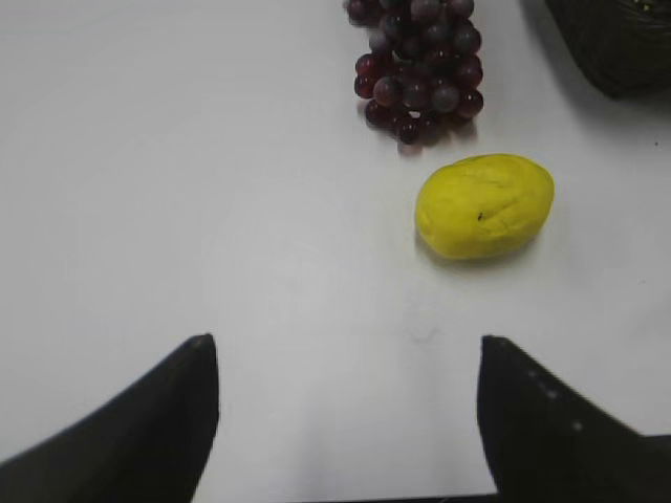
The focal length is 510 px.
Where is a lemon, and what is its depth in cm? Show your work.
Position in the image: (483, 204)
Opposite edges: (415, 215), (552, 198)
Size in the image = √((552 - 415)² + (215 - 198)²) = 138 px
Physical size ≈ 7.9 cm
Distance from the camera = focal length × physical size / size in the image = 510 × 7.9 / 138 = 29.2 cm
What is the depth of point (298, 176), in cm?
37.1
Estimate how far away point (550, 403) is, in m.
0.09
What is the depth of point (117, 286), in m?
0.35
